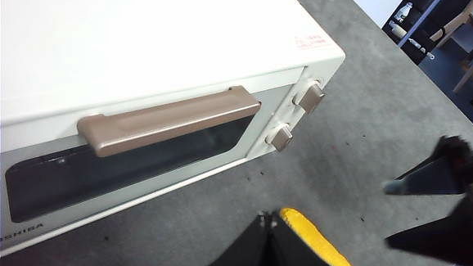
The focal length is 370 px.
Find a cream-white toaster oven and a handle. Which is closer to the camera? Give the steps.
Cream-white toaster oven: pixel (159, 70), depth ≈ 26.4 cm
Handle: pixel (119, 133), depth ≈ 23.5 cm
Comparison: 23.5 < 26.4
Closer: handle
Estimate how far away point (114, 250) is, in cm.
37.5
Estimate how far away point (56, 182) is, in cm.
27.8
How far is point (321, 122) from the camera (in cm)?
64.1
